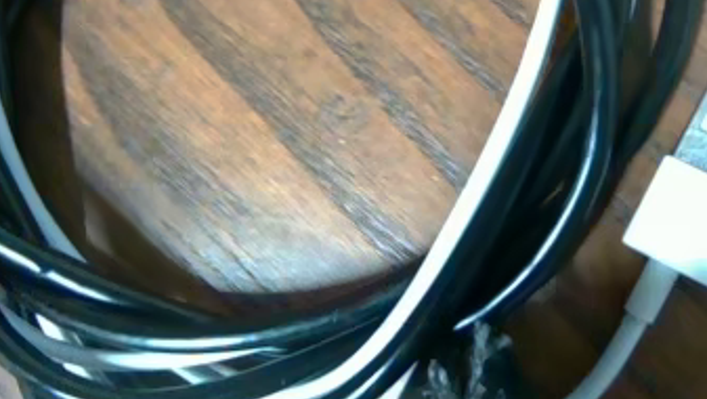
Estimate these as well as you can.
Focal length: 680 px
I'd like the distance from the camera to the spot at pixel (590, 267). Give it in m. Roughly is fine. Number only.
0.09
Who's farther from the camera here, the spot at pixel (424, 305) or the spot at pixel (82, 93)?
spot at pixel (82, 93)
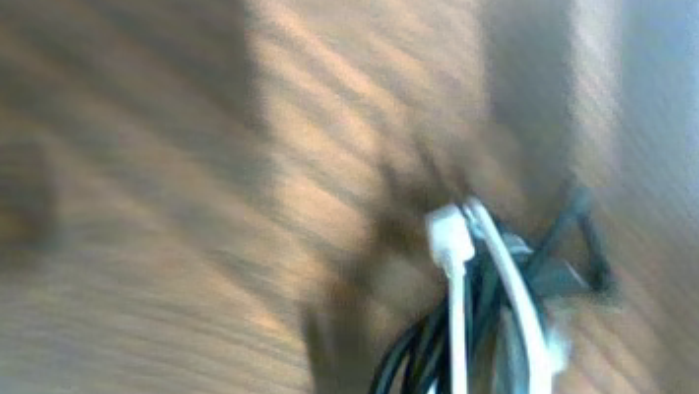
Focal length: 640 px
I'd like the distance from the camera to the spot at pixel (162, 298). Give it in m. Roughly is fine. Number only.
0.13
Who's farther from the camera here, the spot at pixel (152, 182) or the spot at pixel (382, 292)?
spot at pixel (382, 292)
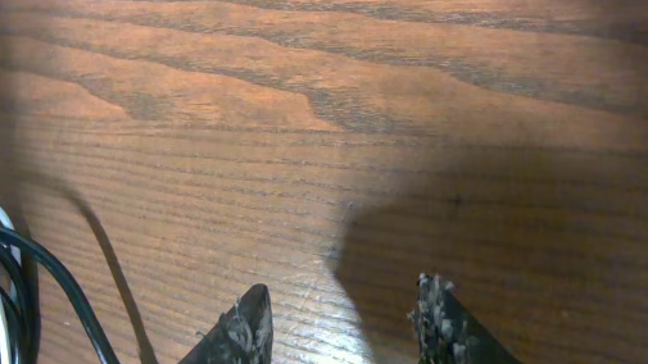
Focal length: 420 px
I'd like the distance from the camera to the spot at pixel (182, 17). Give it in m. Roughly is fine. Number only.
0.16
